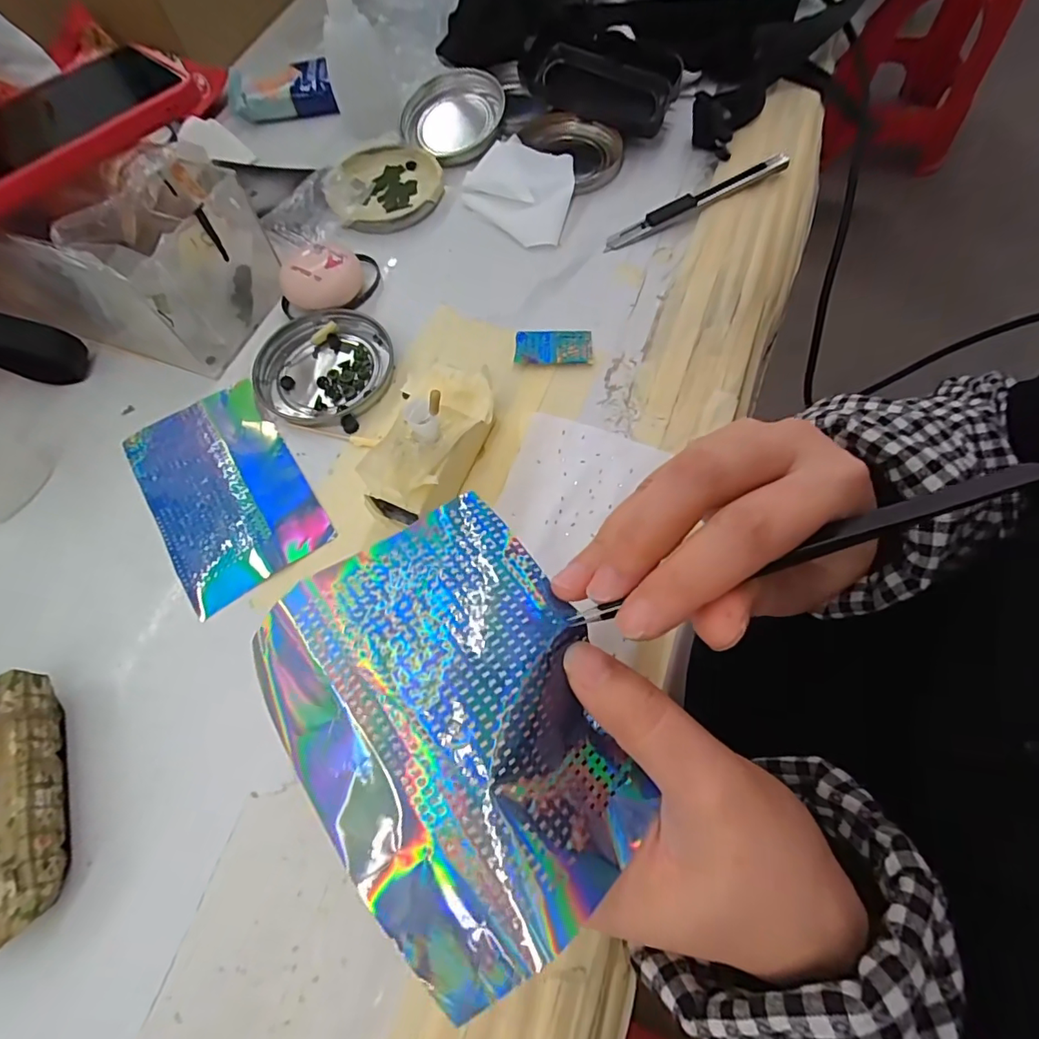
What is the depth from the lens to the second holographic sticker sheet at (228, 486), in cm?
27.6
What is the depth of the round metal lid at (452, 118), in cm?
38.0
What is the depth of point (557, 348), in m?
0.300
